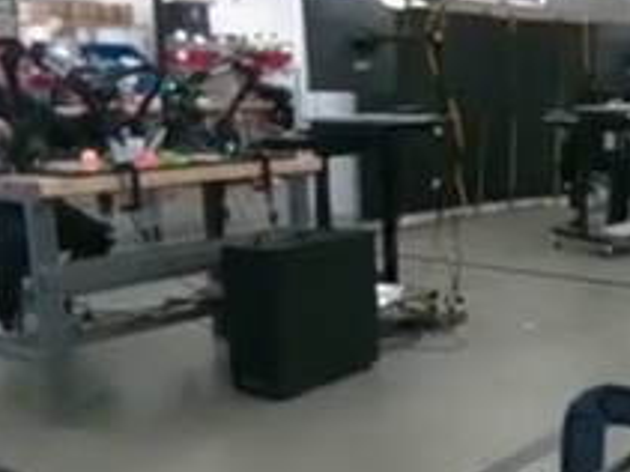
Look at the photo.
In this image, the spot at (195,4) is behind the spot at (195,210) by roughly 4.2 ft.
The camera's distance to the spot at (479,40) is greater than its distance to the spot at (246,258) by 7.9 ft.
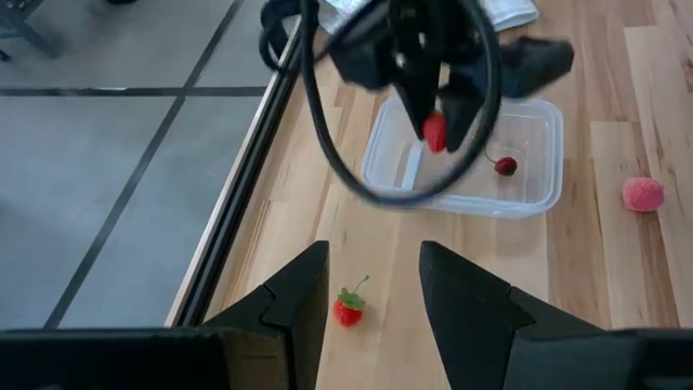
In this image, the spot at (96,34) is behind the spot at (8,189) by roughly 2.3 ft.
The camera's distance to the spot at (601,315) is greater than its distance to the spot at (453,282) by 0.6 ft.
